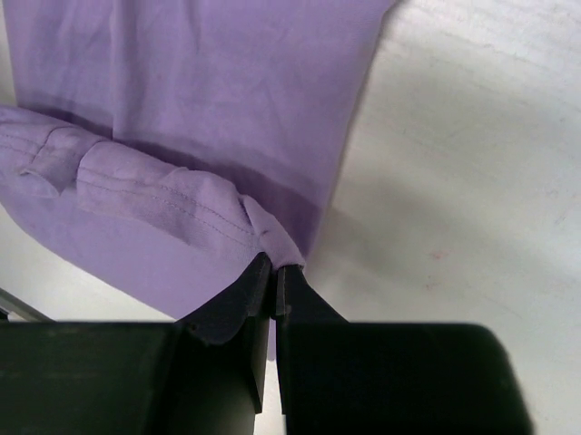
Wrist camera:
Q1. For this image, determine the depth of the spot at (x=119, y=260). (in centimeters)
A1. 27.9 cm

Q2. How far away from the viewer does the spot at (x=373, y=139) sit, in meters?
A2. 0.173 m

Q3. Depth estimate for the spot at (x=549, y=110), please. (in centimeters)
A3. 14.2 cm

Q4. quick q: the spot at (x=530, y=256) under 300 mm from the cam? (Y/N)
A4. Y

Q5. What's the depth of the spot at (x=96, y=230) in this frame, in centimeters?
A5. 26.8 cm

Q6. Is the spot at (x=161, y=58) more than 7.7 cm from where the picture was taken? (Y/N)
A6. Y

